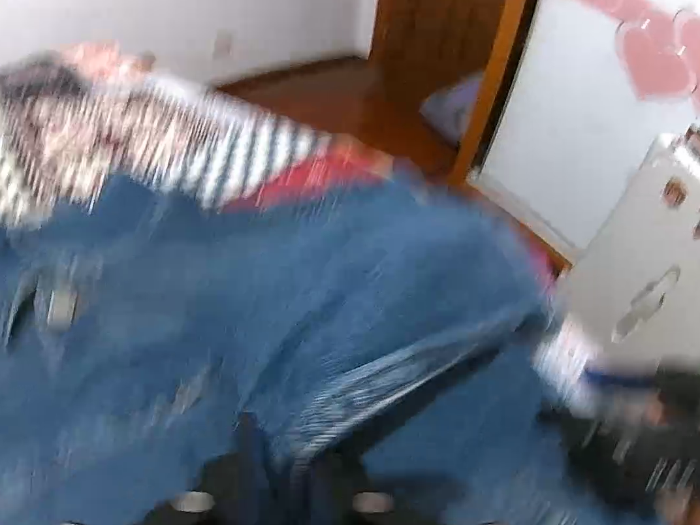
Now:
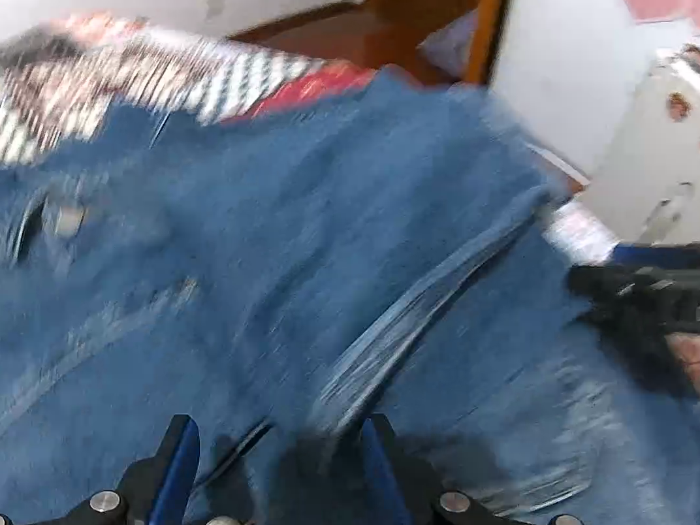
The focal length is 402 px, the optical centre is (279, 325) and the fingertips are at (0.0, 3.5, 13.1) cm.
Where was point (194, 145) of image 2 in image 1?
[196, 234]
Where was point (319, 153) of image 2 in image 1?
[324, 260]
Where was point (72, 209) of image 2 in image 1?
[65, 296]
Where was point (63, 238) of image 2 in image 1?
[56, 329]
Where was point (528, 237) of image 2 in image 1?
[511, 351]
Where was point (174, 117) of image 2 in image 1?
[175, 199]
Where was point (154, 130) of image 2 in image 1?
[155, 214]
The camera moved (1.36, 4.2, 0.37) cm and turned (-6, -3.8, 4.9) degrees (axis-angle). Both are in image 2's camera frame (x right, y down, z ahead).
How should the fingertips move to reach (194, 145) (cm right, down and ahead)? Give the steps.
In image 1: (196, 234)
Lens distortion: too large to triangulate
Estimated depth ≈ 25.3 cm
Right of the camera ≈ -5.8 cm
Down from the camera ≈ -12.4 cm
Offset = (right, down, depth) - fingertips = (-5.8, -12.4, 25.3) - (0.0, 3.5, 13.1) = (-5.8, -15.9, 12.2) cm
Between the fingers? no
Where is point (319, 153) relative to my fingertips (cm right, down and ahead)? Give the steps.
In image 1: (324, 260)
Lens distortion: too large to triangulate
Estimated depth ≈ 20.2 cm
Right of the camera ≈ 2.2 cm
Down from the camera ≈ -9.3 cm
Offset = (right, down, depth) - fingertips = (2.2, -9.3, 20.2) - (0.0, 3.5, 13.1) = (2.2, -12.8, 7.1) cm
Between the fingers? no
